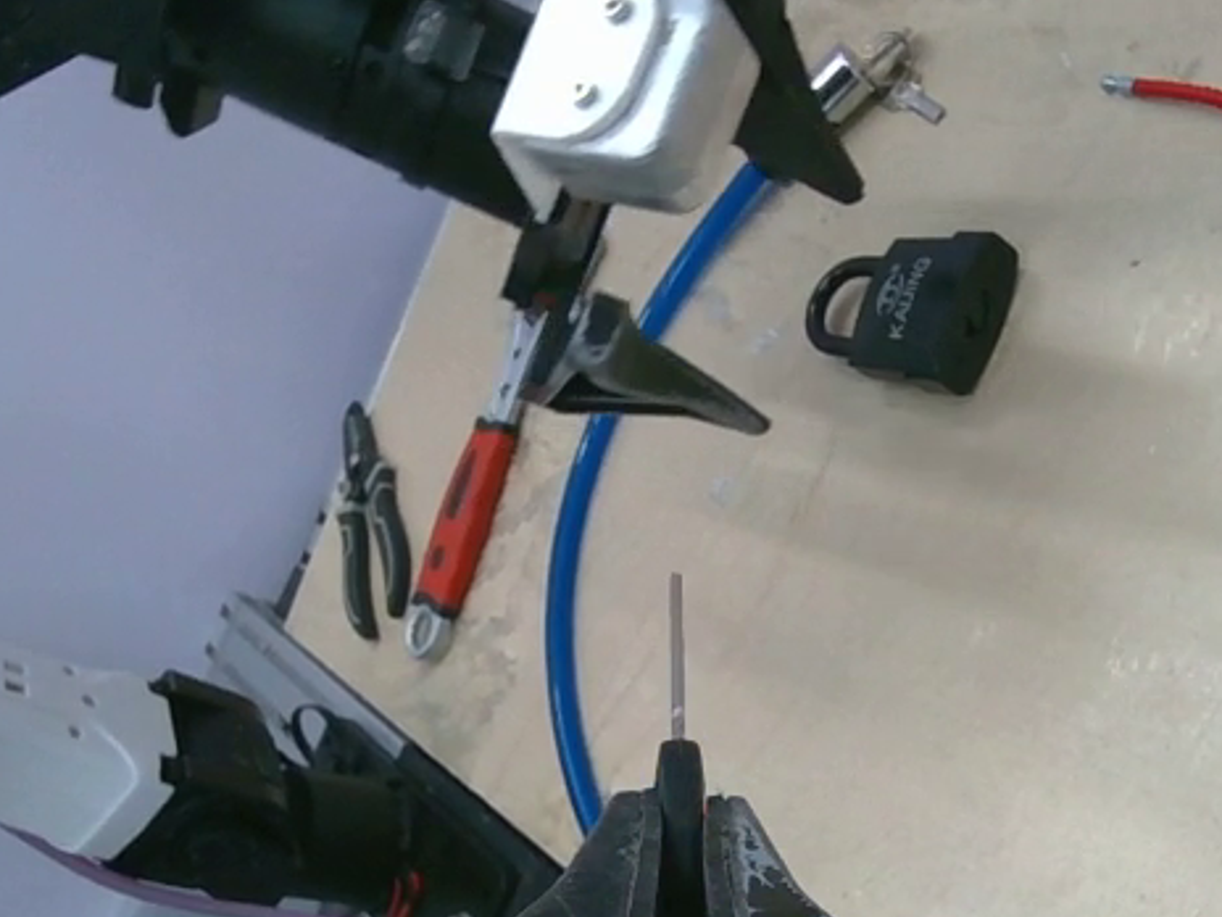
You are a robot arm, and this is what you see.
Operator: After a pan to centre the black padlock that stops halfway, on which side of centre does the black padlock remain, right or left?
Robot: right
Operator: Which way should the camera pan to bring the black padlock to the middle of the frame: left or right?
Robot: right
